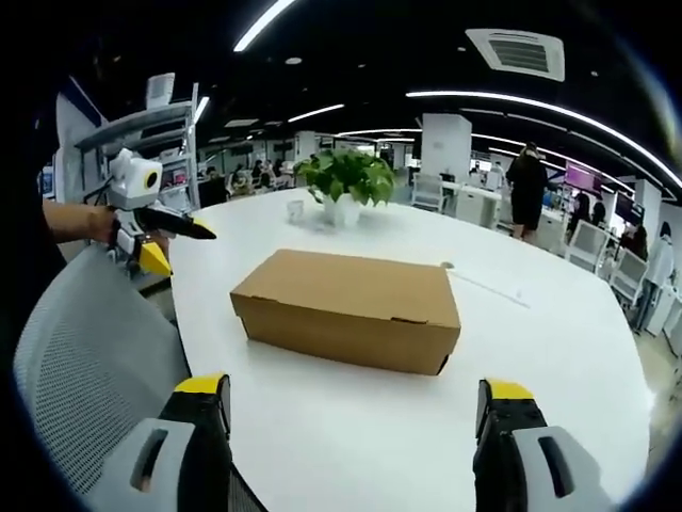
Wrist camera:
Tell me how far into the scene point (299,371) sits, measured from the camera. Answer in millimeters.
276 millimeters

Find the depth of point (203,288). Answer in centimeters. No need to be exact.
45 centimeters

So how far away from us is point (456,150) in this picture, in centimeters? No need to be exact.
460 centimeters

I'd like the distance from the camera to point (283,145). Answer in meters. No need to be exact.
5.73 meters

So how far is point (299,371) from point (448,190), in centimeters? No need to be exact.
360 centimeters

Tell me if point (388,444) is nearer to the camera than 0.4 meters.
yep

